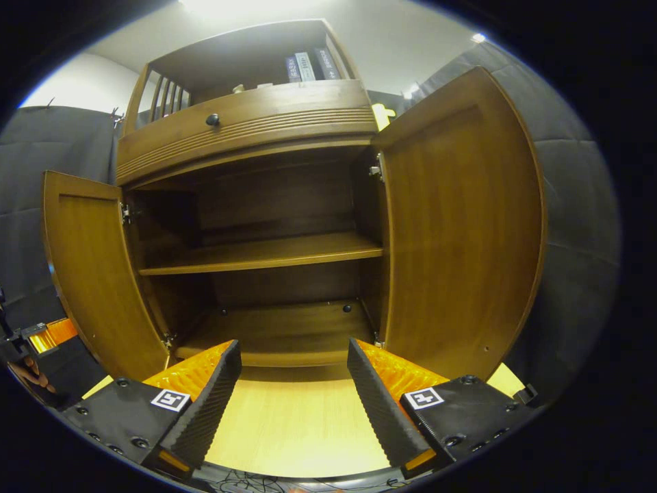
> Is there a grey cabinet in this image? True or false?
False.
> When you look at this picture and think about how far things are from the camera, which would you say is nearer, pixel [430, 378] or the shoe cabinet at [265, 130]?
Pixel [430, 378].
